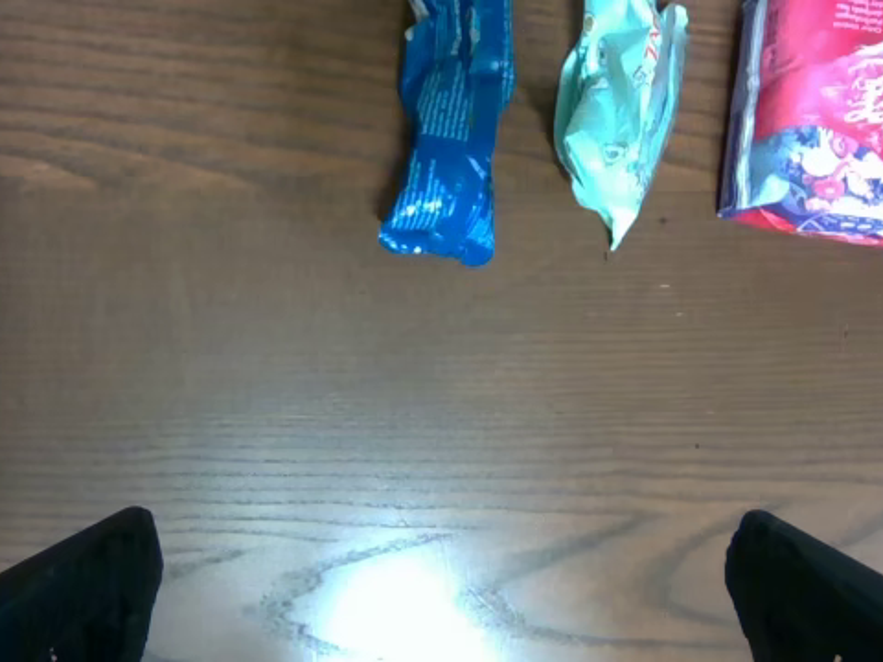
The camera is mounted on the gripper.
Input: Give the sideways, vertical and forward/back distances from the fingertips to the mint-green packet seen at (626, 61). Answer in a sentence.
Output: In gripper coordinates, the offset from the fingertips to the mint-green packet seen at (626, 61) is 8.7 centimetres right, 6.4 centimetres up and 23.5 centimetres forward.
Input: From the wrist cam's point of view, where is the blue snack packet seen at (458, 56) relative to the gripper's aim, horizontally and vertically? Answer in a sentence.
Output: To center the blue snack packet seen at (458, 56) on the tool axis, the gripper moves 0.8 centimetres right and 6.6 centimetres up.
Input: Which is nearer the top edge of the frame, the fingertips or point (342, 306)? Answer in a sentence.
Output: Point (342, 306) is closer to the top edge than the fingertips.
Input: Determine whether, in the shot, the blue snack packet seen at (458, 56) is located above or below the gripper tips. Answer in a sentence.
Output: The blue snack packet seen at (458, 56) appears above the gripper tips in the shot.
